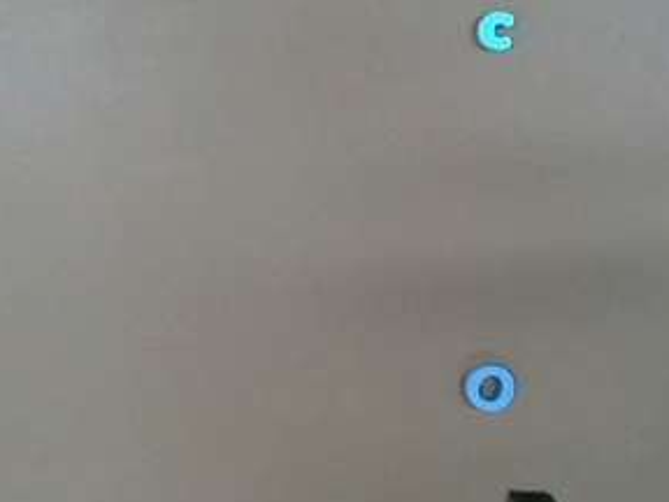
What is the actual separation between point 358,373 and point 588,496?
19.1 centimetres

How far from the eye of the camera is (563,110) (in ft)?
2.000

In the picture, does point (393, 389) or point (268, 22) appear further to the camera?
point (393, 389)

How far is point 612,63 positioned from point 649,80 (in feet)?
0.093

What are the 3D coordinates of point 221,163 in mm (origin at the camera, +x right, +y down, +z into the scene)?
(-75, -58, 594)

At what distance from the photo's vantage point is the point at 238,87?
58.6cm

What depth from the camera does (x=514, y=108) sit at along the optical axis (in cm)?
60.6

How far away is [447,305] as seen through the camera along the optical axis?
0.627m

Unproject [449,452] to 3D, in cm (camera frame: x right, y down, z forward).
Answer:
(8.0, 14.0, 64.6)

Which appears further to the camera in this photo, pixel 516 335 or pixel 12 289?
pixel 516 335

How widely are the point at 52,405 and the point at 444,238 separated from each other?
0.954ft

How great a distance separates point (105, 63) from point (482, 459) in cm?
37.5

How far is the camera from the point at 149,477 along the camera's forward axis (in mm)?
629

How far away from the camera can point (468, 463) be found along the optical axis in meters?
0.649

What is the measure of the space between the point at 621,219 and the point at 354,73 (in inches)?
8.29

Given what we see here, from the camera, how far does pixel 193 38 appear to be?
0.578 meters

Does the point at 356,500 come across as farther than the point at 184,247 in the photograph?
Yes

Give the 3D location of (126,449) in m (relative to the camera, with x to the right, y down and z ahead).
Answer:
(-0.144, 0.136, 0.624)

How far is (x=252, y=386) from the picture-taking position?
624mm

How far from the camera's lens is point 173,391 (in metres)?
0.619

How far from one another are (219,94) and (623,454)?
15.02 inches
